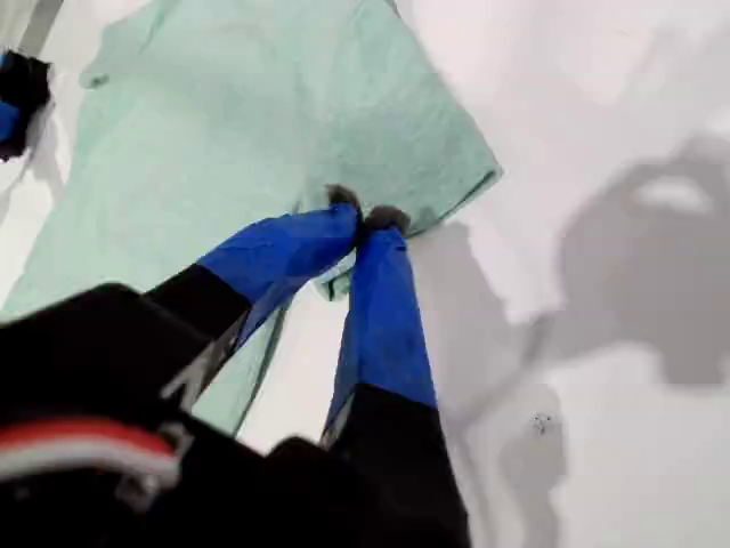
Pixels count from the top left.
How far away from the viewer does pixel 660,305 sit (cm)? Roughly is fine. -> Pixel 660,305 sits about 20cm away.
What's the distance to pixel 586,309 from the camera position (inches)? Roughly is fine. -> Somewhere near 8in.
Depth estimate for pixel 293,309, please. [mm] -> The camera is 297mm from pixel 293,309.
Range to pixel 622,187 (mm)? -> About 219mm from the camera.
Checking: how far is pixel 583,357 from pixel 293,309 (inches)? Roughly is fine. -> They're about 6in apart.
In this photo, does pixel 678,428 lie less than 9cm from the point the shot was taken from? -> No
